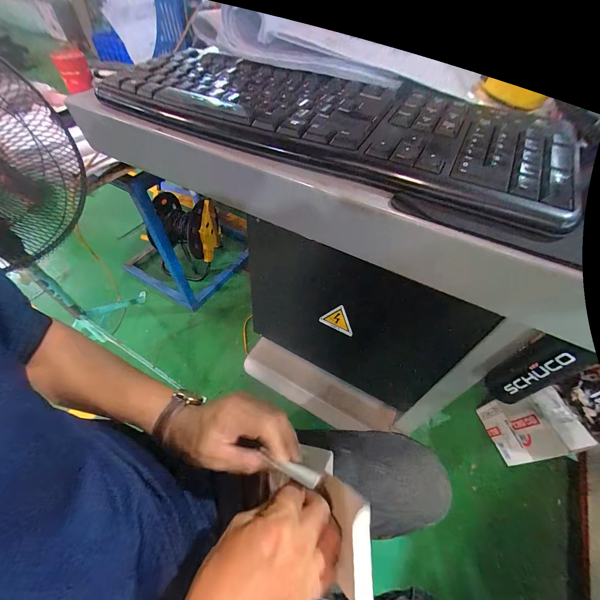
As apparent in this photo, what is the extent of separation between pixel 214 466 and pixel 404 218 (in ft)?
0.992

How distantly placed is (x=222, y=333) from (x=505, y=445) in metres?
1.261

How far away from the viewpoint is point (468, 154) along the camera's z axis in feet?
0.648

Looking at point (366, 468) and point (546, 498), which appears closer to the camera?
point (366, 468)

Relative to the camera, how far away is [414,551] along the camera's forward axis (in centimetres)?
103.1

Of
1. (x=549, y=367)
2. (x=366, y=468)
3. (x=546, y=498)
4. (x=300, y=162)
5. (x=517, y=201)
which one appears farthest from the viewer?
(x=546, y=498)

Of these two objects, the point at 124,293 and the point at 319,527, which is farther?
the point at 124,293

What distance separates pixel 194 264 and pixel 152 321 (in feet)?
1.286

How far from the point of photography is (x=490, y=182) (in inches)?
7.29

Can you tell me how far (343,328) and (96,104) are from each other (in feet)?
2.081

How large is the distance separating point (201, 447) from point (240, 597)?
0.124m

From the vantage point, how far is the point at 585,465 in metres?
0.916

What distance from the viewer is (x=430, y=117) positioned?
0.751 feet

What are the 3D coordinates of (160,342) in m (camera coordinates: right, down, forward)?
(-0.680, 0.206, 1.341)

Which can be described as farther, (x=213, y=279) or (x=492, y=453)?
(x=213, y=279)

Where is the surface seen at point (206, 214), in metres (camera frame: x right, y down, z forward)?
(-0.482, -0.443, 1.423)

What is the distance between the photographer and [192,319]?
1425 millimetres

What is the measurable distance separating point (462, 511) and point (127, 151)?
147.3cm

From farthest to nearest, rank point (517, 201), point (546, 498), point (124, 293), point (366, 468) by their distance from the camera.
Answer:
1. point (124, 293)
2. point (546, 498)
3. point (366, 468)
4. point (517, 201)

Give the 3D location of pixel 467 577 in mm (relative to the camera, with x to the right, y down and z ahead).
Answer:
(578, 954, 945)

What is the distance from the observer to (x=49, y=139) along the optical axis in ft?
1.867

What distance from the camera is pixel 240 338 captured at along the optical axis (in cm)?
136.2

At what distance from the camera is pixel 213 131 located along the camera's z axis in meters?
0.248
